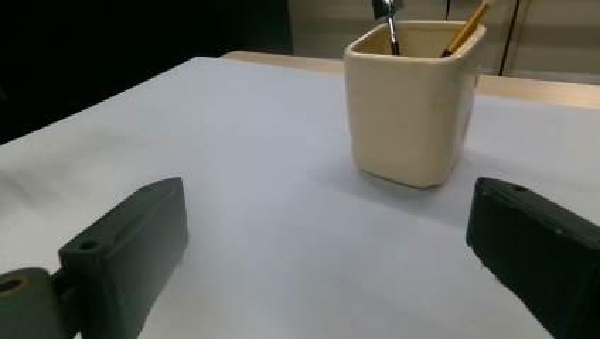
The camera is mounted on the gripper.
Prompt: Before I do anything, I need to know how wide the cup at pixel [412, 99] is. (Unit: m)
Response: It's about 0.091 metres across.

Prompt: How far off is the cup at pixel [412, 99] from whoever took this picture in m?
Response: Maybe 0.200 metres.

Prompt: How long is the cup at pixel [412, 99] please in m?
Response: Best guess, 0.129 metres.

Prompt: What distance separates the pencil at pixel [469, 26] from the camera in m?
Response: It's roughly 0.215 metres from the lens.

